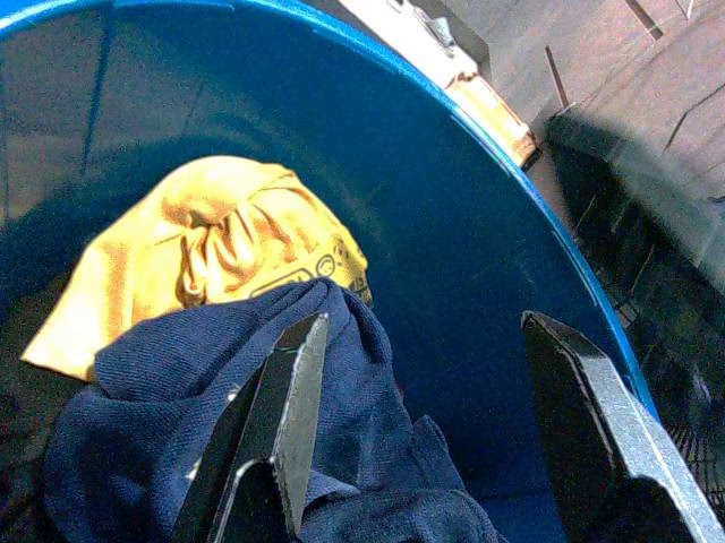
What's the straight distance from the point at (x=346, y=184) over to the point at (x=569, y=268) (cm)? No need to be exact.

14 centimetres

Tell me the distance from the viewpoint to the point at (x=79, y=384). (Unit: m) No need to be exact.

0.20 metres

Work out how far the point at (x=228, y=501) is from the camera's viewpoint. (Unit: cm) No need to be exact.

7 centimetres

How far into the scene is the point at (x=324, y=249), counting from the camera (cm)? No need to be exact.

28 centimetres

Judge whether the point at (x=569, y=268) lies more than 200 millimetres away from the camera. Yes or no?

Yes

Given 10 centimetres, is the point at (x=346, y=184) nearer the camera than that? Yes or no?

No

